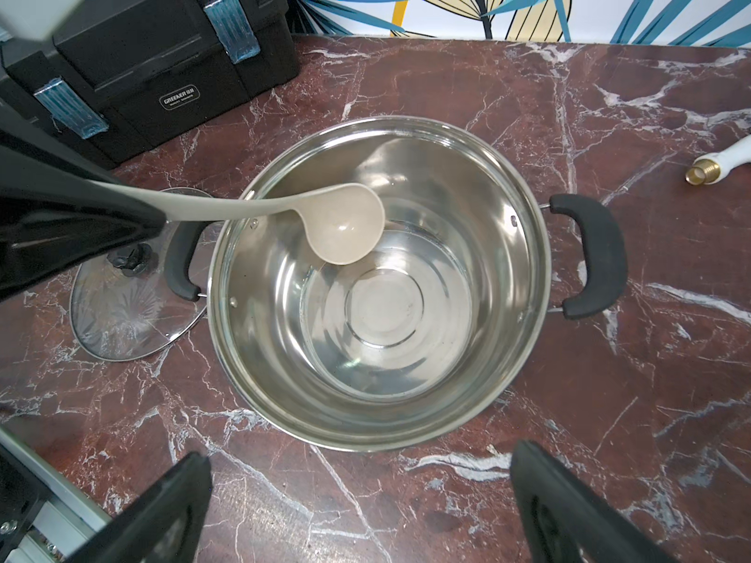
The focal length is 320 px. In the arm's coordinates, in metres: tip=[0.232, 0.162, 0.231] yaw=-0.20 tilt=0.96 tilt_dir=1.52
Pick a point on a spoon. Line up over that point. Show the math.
Spoon: at (343, 212)
Spot straight below the gripper: (408, 456)
Offset right in the picture ≈ -0.050 m
Offset up in the picture ≈ 0.210 m
Picture right, in the arm's axes = (cos(yaw), sin(yaw)) = (cos(-0.20), sin(-0.20)) = (0.980, -0.199)
Picture up, in the arm's axes = (-sin(yaw), cos(yaw)) = (0.199, 0.980)
Move = offset right * picture right + offset up * picture up = -0.050 * (0.980, -0.199) + 0.210 * (0.199, 0.980) = (-0.007, 0.216) m
Target = tip + move = (0.232, 0.162) + (-0.007, 0.216) = (0.225, 0.378) m
Distance to move = sqrt((-0.007)^2 + 0.216^2) = 0.216 m
Lined up before moving (within 0.02 m)? 0.216 >= 0.02, so no
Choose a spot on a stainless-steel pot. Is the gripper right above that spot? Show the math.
Stainless-steel pot: at (368, 353)
Spot straight below the gripper: (408, 456)
Offset right in the picture ≈ -0.036 m
Offset up in the picture ≈ 0.089 m
Picture right, in the arm's axes = (cos(yaw), sin(yaw)) = (cos(-0.20), sin(-0.20)) = (0.980, -0.199)
Picture up, in the arm's axes = (-sin(yaw), cos(yaw)) = (0.199, 0.980)
Move = offset right * picture right + offset up * picture up = -0.036 * (0.980, -0.199) + 0.089 * (0.199, 0.980) = (-0.018, 0.094) m
Target = tip + move = (0.232, 0.162) + (-0.018, 0.094) = (0.214, 0.256) m
Distance to move = sqrt((-0.018)^2 + 0.094^2) = 0.096 m
Lined up (within 0.02 m)? 0.096 >= 0.02, so no
